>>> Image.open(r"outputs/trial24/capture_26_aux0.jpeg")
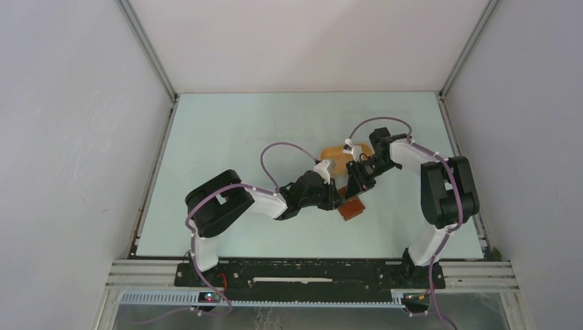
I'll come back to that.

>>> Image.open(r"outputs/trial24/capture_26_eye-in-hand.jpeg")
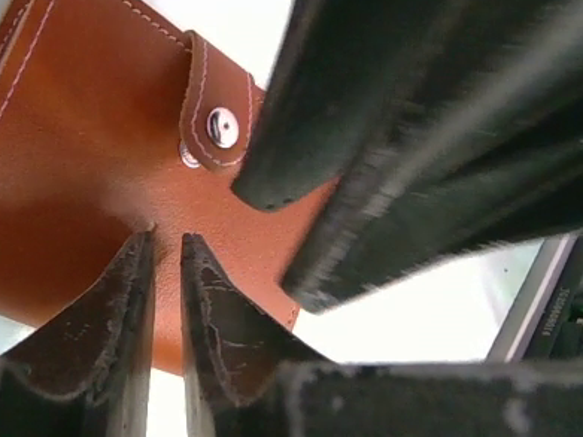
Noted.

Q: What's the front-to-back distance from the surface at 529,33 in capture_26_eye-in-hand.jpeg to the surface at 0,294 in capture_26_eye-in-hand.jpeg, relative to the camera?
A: By about 5.2 centimetres.
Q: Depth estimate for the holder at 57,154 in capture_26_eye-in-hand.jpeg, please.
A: That's 13.0 centimetres.
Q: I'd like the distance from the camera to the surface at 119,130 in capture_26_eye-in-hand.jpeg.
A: The camera is 14.0 centimetres from the surface at 119,130 in capture_26_eye-in-hand.jpeg.
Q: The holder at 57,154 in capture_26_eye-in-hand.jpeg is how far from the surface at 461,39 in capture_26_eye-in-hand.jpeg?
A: Roughly 8.5 centimetres.
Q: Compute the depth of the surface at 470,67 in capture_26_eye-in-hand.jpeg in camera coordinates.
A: It's 8.3 centimetres away.
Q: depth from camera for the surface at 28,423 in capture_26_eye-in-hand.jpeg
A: Estimated at 4.1 centimetres.
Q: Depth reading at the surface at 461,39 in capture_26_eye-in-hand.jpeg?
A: Roughly 8.3 centimetres from the viewpoint.
